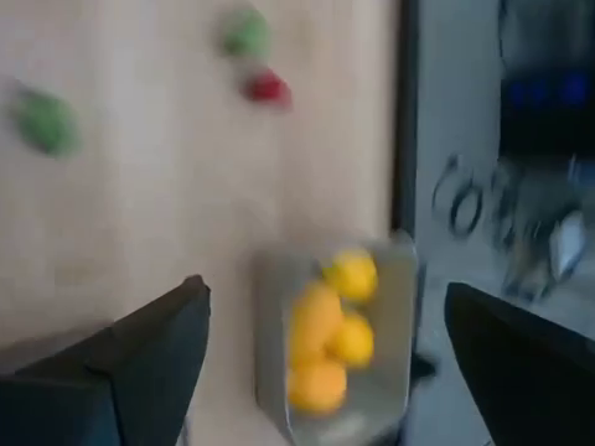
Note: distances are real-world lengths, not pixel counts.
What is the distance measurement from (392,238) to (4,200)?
0.376 metres

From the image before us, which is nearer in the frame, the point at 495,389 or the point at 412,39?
the point at 495,389

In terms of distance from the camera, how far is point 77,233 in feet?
0.900

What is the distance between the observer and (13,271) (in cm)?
25.4

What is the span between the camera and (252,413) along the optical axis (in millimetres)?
388

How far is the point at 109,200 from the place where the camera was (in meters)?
0.284

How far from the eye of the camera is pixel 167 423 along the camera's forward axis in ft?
0.260

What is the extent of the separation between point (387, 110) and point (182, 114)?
0.236 meters

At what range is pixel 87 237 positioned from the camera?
278 mm

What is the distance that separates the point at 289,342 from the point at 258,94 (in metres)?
0.209

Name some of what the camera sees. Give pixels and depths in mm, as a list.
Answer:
- pale grey basket (329, 335): 370 mm

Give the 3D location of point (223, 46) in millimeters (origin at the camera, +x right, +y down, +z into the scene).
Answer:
(-59, -140, 320)

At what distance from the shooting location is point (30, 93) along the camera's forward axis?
0.811 ft

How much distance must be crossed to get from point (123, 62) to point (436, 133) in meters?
0.367

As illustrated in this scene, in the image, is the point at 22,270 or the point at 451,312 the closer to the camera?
the point at 451,312

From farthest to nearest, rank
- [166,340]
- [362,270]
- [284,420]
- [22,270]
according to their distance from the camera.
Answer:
[362,270] → [284,420] → [22,270] → [166,340]

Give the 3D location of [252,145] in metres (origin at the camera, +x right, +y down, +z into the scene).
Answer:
(-0.039, -0.067, 0.349)

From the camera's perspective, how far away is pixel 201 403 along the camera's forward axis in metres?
0.352
